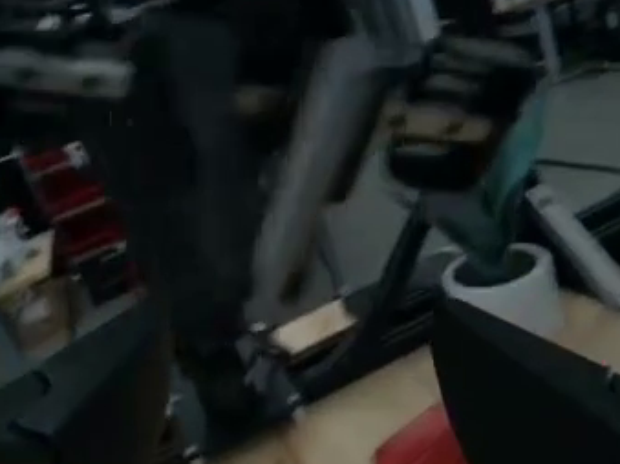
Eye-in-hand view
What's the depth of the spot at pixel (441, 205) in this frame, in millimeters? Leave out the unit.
526
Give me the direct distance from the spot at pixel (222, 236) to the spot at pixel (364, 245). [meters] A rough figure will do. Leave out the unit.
2.64
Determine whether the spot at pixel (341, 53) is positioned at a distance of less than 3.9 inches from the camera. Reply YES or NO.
NO.
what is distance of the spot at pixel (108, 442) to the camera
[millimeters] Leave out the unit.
69
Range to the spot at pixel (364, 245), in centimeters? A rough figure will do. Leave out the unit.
277
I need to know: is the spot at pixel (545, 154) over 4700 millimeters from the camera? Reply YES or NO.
NO.
